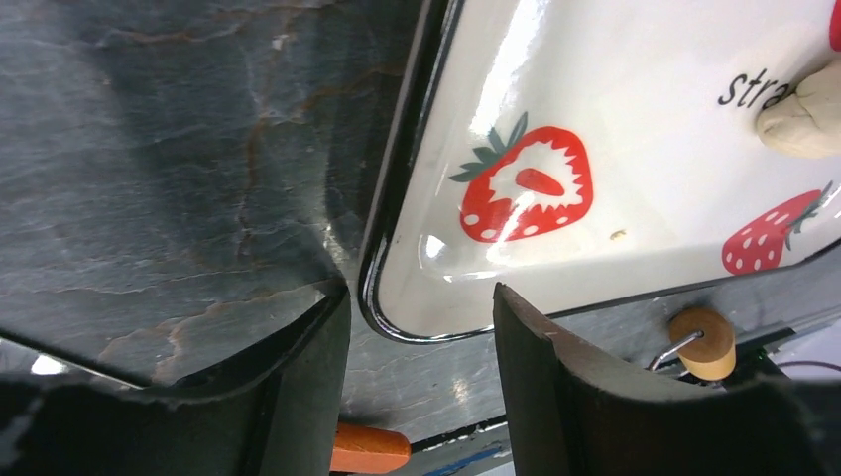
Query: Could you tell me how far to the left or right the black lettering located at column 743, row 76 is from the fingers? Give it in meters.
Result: right by 0.110 meters
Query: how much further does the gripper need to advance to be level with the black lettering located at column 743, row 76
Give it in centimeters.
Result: 5.4 centimeters
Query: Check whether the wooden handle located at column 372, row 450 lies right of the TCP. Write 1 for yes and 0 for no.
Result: 0
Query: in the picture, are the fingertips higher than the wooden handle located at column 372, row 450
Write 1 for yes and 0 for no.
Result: 1
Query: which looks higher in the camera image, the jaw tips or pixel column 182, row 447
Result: the jaw tips
